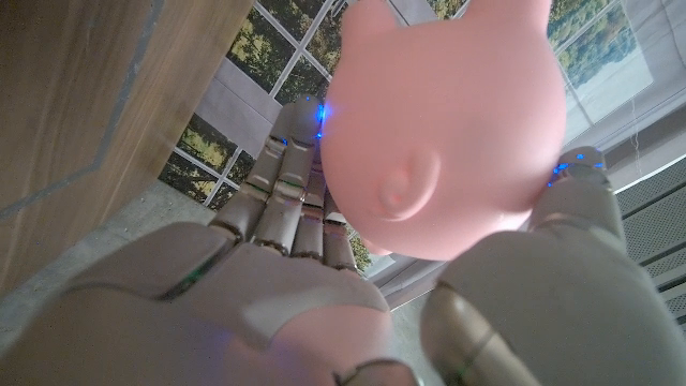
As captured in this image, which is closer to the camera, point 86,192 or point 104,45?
point 104,45

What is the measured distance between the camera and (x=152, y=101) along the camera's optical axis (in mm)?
346

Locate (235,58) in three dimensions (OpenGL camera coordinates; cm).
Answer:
(-22.7, 26.8, -48.7)

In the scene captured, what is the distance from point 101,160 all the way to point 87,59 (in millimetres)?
174

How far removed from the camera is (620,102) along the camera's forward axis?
1.708 ft

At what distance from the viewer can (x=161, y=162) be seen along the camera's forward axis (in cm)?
55.8

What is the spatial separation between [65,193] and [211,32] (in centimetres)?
28.1

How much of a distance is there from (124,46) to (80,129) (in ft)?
0.319

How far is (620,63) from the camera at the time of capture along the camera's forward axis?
484 millimetres

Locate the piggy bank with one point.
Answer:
(440, 128)

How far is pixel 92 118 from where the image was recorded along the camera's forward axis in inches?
10.20

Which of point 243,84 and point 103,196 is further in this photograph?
point 243,84

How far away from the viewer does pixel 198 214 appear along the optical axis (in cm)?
64.4

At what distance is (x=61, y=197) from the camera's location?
302mm

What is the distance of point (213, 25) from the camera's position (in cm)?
35.9

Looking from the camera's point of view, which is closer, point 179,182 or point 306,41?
point 306,41

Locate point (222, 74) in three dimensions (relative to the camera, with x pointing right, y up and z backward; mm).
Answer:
(-260, 245, -501)

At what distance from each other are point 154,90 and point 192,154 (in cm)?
29.2
